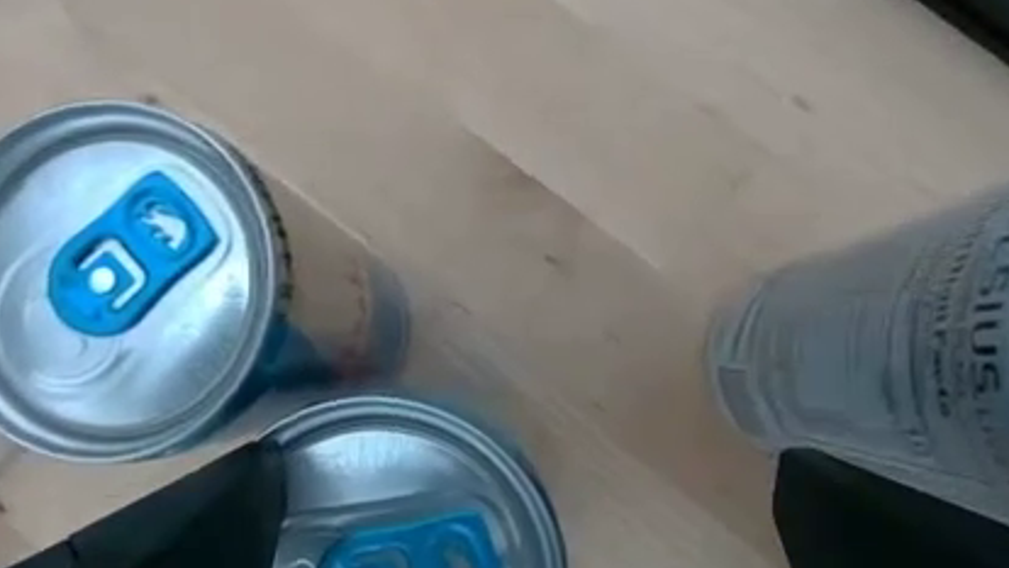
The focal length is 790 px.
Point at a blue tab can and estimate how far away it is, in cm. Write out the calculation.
Location: (152, 298)
Edges: (107, 104), (204, 439)
Apparent size = √((204 - 107)² + (439 - 104)²) = 349 px
Physical size ≈ 5.0 cm
Depth = focal length · physical size / apparent size = 790 · 5.0 / 349 = 11.3 cm
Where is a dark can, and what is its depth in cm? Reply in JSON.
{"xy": [985, 352], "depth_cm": 9.3}
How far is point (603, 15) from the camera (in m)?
0.24
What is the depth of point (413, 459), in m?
0.11
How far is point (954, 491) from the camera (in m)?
0.11
